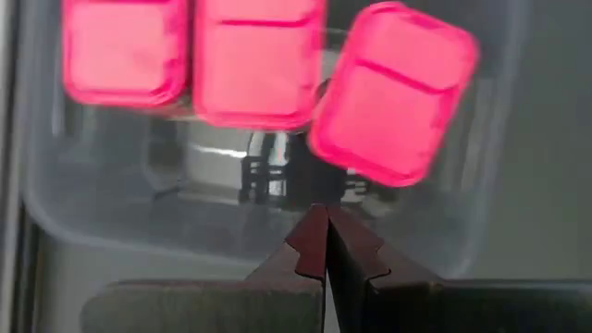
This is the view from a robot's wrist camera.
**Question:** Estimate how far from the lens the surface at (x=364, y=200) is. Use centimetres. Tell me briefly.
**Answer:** 20.4 centimeters, roughly.

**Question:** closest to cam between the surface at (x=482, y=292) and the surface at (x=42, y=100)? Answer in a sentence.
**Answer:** The surface at (x=482, y=292) is in front.

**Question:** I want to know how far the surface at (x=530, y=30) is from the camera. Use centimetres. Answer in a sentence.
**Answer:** The camera is 19.0 centimeters from the surface at (x=530, y=30).

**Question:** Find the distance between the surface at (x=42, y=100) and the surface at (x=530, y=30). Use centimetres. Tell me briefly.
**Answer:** Best guess: 32.1 centimeters.

